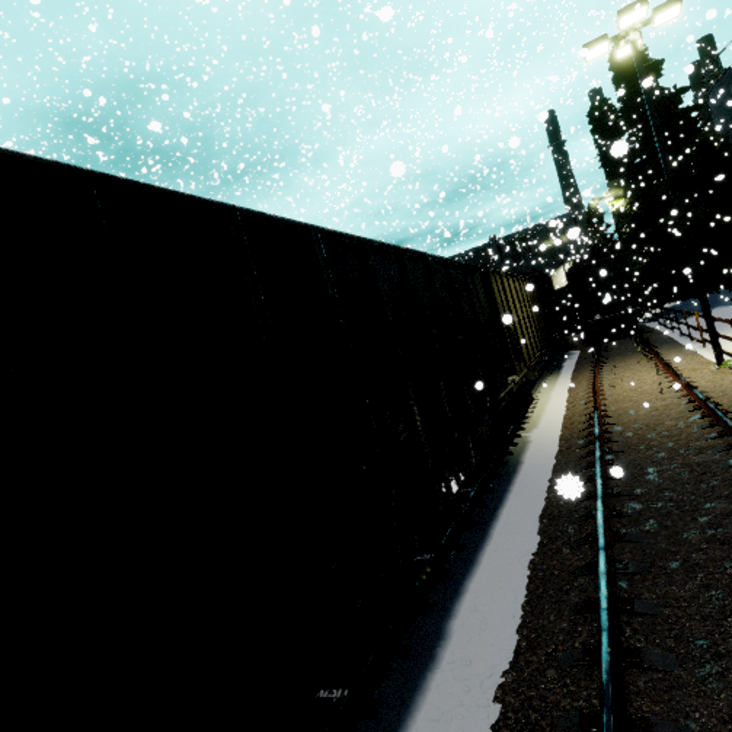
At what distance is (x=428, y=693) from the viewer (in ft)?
13.1

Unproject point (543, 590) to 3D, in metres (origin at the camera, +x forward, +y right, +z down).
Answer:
(5.12, 1.99, 2.49)

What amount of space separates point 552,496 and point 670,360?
1135cm

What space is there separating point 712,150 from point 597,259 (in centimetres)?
727

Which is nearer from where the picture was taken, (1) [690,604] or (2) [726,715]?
(2) [726,715]

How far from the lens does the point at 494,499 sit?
313 inches

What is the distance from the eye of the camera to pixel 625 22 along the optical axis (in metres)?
12.5

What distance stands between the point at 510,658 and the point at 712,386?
32.9 feet

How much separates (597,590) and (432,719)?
216cm

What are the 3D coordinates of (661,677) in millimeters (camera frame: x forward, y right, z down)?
(3484, 2251, 2362)

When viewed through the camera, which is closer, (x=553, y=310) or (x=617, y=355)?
(x=617, y=355)

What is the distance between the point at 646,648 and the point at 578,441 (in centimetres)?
662

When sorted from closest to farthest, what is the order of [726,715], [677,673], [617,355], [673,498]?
[726,715]
[677,673]
[673,498]
[617,355]

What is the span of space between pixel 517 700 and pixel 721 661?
1562mm

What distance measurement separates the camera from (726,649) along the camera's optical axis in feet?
11.7

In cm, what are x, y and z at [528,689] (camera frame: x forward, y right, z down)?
(382, 136, 268)

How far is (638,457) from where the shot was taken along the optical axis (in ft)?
26.3

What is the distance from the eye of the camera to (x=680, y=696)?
3.29 m

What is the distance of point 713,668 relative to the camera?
3436 mm

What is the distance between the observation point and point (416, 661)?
14.5ft

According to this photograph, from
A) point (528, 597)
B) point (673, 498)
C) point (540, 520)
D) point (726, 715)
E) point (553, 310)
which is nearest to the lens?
point (726, 715)

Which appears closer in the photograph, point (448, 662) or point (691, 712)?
point (691, 712)

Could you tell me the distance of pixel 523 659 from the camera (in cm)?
418
